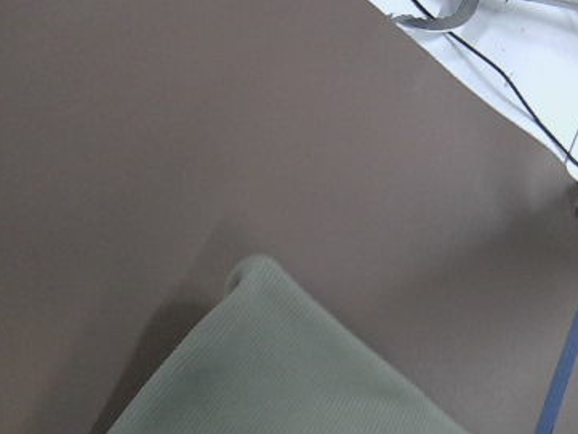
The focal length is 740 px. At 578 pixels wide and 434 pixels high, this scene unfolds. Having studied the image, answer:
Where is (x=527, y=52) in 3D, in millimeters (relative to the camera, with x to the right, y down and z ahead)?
(221, -153, 686)

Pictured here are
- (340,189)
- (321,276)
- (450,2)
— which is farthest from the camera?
(450,2)

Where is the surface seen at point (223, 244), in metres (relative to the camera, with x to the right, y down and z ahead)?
(-0.031, 0.013, 0.350)

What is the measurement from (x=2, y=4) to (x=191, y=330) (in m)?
0.174

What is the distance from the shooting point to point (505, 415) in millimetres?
377

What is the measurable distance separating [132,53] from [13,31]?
5.4 centimetres

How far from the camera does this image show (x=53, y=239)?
1.042ft

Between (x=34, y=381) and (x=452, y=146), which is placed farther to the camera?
(x=452, y=146)

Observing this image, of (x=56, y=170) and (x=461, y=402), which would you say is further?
(x=461, y=402)

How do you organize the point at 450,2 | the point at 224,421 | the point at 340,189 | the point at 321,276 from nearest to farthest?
the point at 224,421, the point at 321,276, the point at 340,189, the point at 450,2

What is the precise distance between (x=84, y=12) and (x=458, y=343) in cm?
25.0

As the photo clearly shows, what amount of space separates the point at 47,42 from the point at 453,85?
0.786 ft

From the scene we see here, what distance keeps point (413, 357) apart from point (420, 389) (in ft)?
0.053

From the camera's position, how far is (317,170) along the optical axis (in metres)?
0.391

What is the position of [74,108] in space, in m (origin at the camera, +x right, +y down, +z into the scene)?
(-0.098, -0.049, 0.348)

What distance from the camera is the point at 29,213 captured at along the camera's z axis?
31.8 centimetres

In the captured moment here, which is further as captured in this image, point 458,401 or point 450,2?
point 450,2

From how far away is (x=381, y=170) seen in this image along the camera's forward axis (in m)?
0.410

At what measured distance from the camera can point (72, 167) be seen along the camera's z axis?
33.5 cm

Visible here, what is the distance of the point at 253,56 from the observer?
0.404 metres

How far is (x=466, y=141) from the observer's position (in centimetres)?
44.7

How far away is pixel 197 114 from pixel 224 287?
9.3 cm

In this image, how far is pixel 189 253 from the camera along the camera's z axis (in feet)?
1.120
